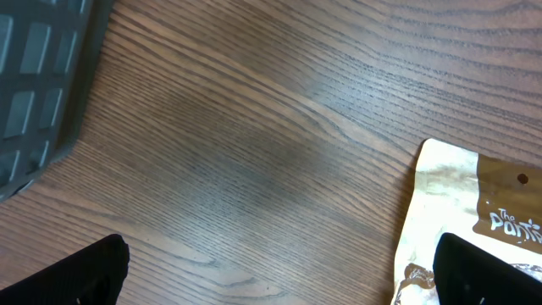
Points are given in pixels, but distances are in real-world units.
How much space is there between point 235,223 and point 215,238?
2.4 cm

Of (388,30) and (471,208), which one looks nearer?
(388,30)

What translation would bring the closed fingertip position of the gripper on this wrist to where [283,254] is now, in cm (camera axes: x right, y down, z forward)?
(1.0, 5.5, 14.5)

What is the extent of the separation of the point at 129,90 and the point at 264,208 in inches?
5.63

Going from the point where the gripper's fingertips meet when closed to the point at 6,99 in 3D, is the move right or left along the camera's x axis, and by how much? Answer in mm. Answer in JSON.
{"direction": "left", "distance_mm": 126}

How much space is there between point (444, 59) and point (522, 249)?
176 millimetres

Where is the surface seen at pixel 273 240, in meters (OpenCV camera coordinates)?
(0.001, 0.075, 0.237)

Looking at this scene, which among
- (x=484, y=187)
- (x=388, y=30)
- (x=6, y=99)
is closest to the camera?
(x=6, y=99)

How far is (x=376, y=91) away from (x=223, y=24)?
4.88 inches

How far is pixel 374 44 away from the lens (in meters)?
0.199

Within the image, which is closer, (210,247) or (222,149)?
(222,149)

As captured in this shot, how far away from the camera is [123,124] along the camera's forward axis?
220 mm

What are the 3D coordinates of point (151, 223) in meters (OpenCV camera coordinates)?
(-0.106, 0.061, 0.239)

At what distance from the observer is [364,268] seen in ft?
0.788

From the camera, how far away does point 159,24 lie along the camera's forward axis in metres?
0.202

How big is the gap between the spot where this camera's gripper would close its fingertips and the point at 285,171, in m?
0.130

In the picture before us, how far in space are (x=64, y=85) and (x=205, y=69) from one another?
90mm

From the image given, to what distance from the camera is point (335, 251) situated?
237 millimetres

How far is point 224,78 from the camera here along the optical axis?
209mm

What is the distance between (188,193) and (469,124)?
9.05 inches

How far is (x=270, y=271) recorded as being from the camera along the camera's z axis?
0.245 metres

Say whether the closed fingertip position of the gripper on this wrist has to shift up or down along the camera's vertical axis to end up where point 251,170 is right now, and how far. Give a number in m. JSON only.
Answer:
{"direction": "up", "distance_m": 0.020}

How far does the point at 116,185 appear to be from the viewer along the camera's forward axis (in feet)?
0.762

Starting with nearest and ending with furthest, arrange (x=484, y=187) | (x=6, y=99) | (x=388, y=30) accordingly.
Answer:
(x=6, y=99) < (x=388, y=30) < (x=484, y=187)

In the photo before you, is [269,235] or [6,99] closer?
[6,99]

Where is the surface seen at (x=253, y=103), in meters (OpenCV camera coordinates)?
(-0.015, -0.038, 0.212)

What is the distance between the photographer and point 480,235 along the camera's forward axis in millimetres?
228
